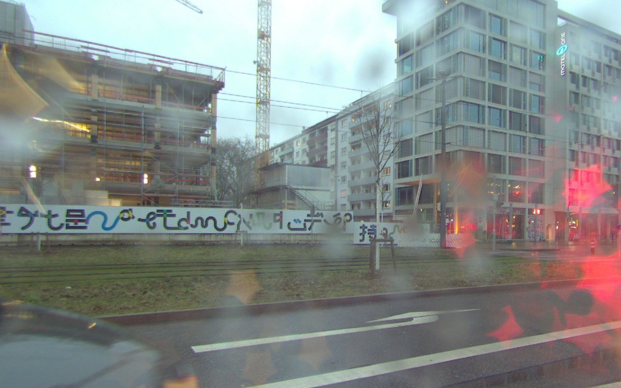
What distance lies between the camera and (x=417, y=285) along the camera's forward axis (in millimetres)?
8803

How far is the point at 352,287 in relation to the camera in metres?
8.44

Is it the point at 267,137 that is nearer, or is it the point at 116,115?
the point at 116,115

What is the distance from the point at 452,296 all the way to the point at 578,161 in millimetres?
66556

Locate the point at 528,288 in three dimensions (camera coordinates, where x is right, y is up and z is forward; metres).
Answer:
(4.95, -2.06, 9.17)

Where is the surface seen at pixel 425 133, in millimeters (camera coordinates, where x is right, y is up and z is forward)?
(16516, 8247, 60087)

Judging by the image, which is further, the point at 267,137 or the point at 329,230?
the point at 267,137

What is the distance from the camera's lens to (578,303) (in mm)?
7446

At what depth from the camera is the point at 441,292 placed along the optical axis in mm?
8444

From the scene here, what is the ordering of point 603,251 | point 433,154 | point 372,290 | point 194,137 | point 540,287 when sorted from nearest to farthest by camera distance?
point 372,290 → point 540,287 → point 603,251 → point 194,137 → point 433,154

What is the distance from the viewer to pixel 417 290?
826 cm

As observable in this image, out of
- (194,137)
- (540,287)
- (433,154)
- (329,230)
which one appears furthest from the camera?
(433,154)

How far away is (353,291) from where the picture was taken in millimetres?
7991

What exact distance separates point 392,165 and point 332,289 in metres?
67.6

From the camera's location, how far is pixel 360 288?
329 inches

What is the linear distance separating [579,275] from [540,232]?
57.3 m

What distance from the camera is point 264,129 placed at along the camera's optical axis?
223 feet

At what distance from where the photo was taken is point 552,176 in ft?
203

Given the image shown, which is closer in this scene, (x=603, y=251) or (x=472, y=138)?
(x=603, y=251)

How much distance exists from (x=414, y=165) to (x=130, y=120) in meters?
37.7

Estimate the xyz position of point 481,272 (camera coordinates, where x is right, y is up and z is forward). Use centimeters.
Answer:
(478, -212, 1141)

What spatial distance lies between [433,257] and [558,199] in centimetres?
5274

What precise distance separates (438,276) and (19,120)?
133ft
